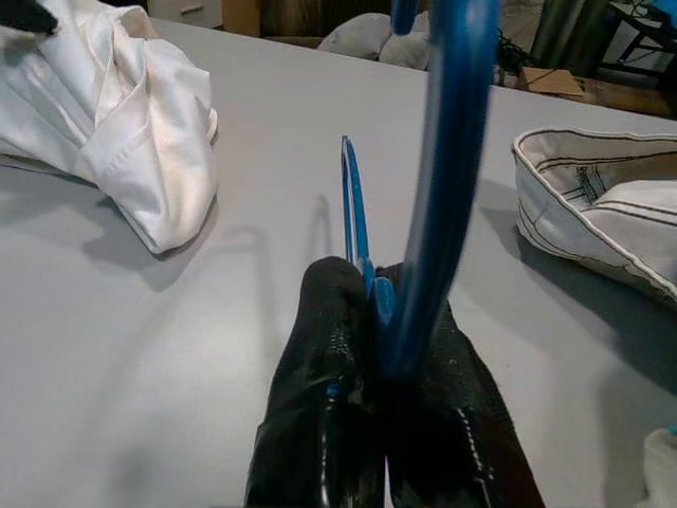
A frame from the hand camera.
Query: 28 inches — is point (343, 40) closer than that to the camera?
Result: No.
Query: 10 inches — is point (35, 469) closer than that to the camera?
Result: Yes.
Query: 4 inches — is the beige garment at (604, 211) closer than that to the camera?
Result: No.
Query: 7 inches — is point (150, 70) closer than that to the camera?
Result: No.
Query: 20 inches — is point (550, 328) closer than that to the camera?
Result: Yes.
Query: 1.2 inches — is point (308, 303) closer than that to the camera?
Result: No.
